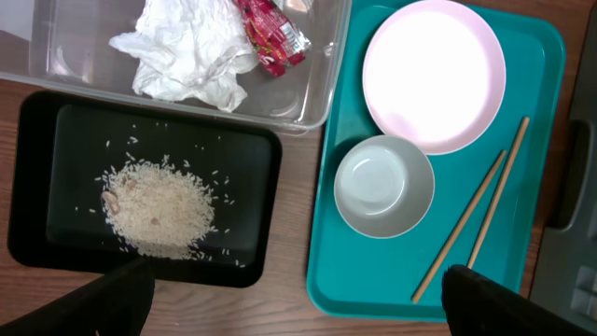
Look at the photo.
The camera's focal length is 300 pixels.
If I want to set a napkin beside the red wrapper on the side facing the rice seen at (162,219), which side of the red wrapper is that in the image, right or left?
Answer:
left
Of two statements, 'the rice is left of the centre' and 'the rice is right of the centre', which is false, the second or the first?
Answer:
the second
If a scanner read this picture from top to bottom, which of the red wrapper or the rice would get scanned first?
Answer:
the red wrapper
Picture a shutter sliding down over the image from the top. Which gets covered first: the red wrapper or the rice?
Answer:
the red wrapper
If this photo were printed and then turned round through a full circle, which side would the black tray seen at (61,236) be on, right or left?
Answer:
left
